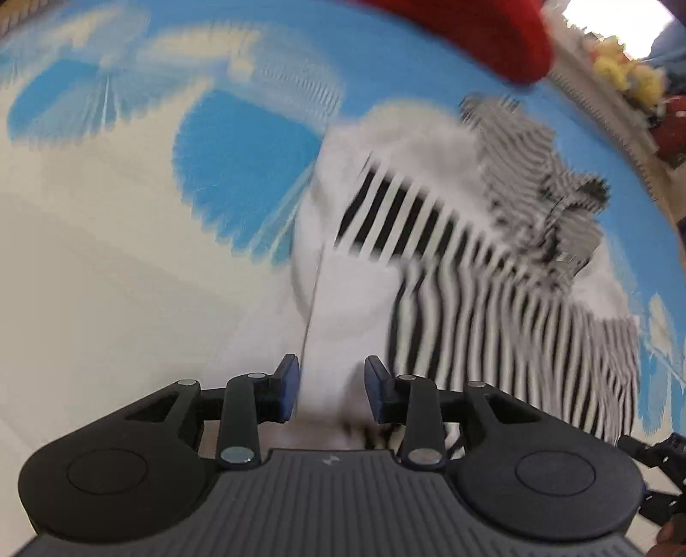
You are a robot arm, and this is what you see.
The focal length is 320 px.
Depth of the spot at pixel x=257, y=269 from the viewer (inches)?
7.6 inches
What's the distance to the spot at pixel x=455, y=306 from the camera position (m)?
0.223 metres
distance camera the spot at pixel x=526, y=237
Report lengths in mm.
273 millimetres
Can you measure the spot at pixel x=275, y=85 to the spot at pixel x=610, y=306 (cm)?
46.4 centimetres
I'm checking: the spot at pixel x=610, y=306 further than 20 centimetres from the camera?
yes
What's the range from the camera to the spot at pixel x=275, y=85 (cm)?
26.2 centimetres
